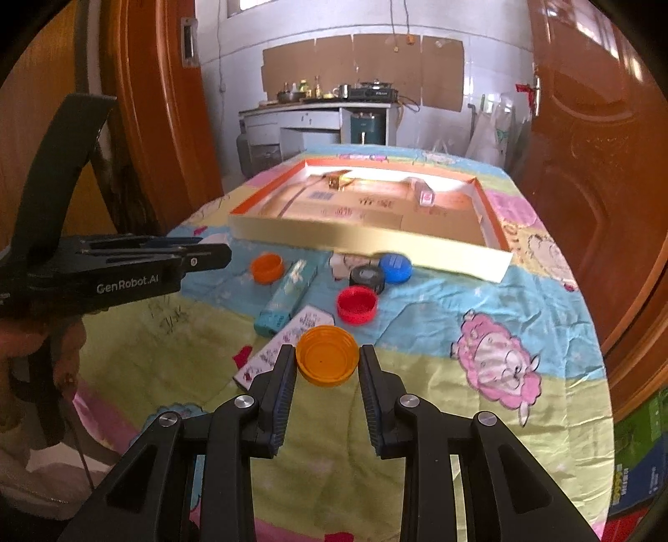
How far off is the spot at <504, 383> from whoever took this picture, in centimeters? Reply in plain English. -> From where the picture was taken, the spot at <504, 383> is about 13.6 cm away.
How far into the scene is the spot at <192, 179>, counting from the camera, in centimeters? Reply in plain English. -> The distance from the camera to the spot at <192, 179> is 34.2 cm.
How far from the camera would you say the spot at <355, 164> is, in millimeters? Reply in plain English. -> The estimated depth of the spot at <355, 164> from the camera is 400 mm.
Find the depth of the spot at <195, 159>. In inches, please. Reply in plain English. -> Seen from the camera, the spot at <195, 159> lies at a depth of 13.1 in.
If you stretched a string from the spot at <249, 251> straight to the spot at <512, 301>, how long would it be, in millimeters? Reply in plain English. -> The vector from the spot at <249, 251> to the spot at <512, 301> has a length of 266 mm.
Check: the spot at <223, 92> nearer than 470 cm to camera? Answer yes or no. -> yes
